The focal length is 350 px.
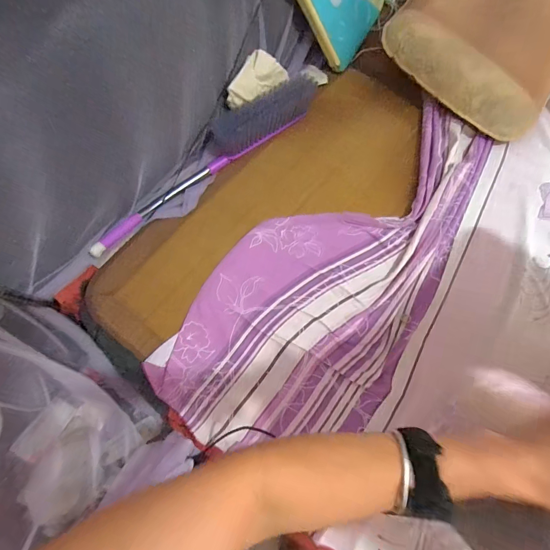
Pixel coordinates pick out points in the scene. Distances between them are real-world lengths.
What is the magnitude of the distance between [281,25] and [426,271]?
2.158ft

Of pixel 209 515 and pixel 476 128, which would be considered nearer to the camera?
pixel 209 515

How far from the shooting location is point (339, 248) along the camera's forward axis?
2.600 ft

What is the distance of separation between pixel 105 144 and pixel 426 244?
27.17 inches

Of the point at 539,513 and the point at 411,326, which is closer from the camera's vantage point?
the point at 539,513

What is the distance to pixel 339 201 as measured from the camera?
2.737ft

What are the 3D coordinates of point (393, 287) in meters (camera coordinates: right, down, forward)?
(0.262, 0.028, 0.769)

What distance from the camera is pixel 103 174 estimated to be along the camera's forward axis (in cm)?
68.0

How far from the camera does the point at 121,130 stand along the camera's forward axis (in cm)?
65.7

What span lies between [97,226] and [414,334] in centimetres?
70.2

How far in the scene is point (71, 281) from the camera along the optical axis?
0.74 metres

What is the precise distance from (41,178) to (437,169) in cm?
80.9

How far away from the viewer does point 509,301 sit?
0.75m

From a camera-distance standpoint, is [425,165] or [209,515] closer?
[209,515]

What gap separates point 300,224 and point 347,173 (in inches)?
7.26

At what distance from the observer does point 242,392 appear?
0.70 m

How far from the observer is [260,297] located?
0.76m

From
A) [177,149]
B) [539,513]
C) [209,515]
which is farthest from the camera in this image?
[177,149]

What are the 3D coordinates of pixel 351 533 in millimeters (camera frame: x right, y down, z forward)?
(136, 458, 619)

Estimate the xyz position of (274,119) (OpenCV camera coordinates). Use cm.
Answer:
(-0.2, -36.3, 81.5)

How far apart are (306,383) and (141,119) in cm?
61.9

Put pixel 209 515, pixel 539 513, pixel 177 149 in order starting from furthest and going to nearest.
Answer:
pixel 177 149, pixel 539 513, pixel 209 515

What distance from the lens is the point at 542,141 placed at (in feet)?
2.76
